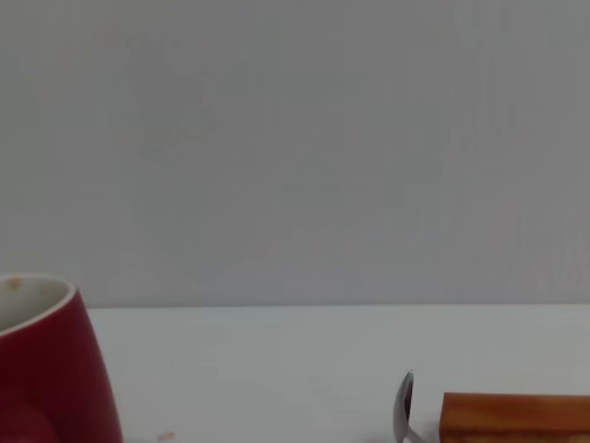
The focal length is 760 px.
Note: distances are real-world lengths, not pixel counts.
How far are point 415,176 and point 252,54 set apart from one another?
118 millimetres

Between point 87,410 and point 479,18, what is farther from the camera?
point 479,18

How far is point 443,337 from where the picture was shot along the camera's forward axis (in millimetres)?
414

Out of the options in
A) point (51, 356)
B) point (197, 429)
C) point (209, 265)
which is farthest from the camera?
point (209, 265)

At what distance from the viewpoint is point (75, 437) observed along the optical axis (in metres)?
0.241

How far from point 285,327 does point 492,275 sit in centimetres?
12.5

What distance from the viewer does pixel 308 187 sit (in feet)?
1.505

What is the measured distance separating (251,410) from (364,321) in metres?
0.115

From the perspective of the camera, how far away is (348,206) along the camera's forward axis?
1.499 ft

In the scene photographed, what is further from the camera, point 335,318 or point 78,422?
point 335,318

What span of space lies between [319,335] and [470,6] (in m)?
0.198

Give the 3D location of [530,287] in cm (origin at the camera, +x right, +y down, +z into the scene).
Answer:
(13.6, 3.8, 44.7)

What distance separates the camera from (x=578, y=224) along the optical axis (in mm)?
431

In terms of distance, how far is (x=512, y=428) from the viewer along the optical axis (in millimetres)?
286

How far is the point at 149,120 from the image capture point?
0.468m

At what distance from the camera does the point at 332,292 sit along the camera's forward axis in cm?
47.5

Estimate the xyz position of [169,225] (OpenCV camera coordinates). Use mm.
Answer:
(-80, 2, 487)

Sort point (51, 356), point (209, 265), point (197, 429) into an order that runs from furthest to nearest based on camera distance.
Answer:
point (209, 265) → point (197, 429) → point (51, 356)

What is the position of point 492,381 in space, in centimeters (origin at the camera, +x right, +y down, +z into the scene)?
(9.1, 7.4, 35.9)

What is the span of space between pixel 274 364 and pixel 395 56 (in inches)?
7.13

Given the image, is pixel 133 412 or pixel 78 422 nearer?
pixel 78 422

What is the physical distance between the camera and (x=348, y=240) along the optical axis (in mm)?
463

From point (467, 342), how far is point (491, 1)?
181mm
